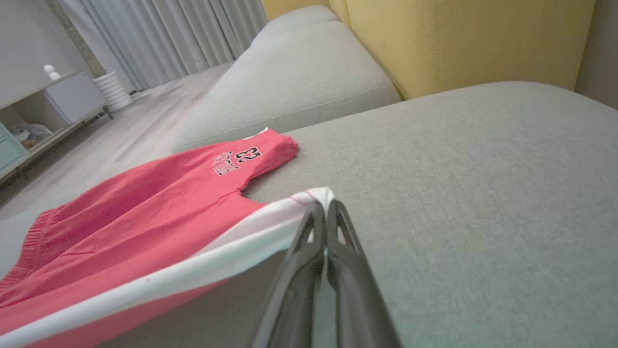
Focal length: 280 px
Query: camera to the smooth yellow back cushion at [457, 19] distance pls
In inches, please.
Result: Roughly 17.8 in from the viewpoint.
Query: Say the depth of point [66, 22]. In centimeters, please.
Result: I'd say 274.2 cm.
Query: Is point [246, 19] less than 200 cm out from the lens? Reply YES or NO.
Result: NO.
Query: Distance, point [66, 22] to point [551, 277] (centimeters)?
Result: Around 390.9 cm, point to point.
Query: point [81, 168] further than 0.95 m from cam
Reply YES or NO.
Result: YES.
